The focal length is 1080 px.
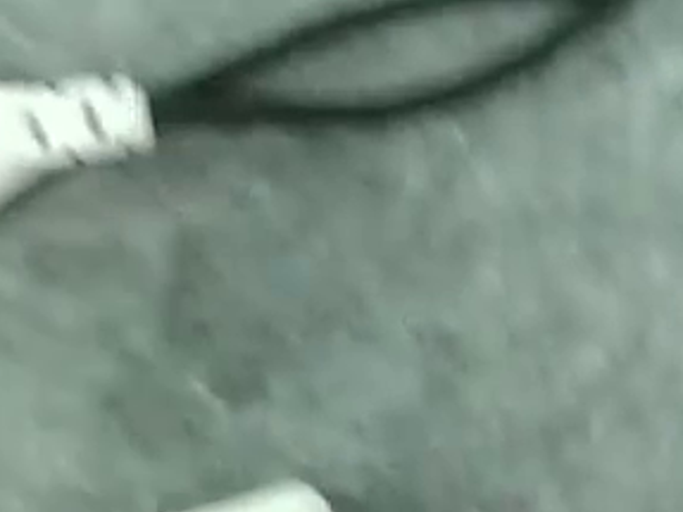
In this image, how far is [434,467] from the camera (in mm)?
141

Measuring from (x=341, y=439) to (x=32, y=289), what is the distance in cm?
4.4

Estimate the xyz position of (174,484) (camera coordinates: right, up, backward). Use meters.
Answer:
(-0.022, -0.030, -0.137)

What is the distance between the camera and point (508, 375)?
0.466 feet

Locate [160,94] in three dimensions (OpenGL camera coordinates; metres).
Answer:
(-0.023, 0.020, -0.135)

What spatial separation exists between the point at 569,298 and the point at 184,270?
5.0cm

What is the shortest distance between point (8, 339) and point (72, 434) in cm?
1.5

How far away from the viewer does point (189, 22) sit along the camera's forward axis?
0.445ft

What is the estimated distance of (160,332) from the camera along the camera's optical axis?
0.450 feet

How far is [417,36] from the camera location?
13.9cm

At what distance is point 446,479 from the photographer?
14.1 cm

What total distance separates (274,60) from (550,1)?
0.04 metres

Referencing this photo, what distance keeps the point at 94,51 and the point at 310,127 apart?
0.03 metres

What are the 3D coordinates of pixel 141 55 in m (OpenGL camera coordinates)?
(-0.025, 0.025, -0.135)

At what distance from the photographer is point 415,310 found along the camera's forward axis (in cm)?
14.1

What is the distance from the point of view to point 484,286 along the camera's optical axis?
14.1cm

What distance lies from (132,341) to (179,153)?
0.03 m

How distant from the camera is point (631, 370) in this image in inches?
5.66
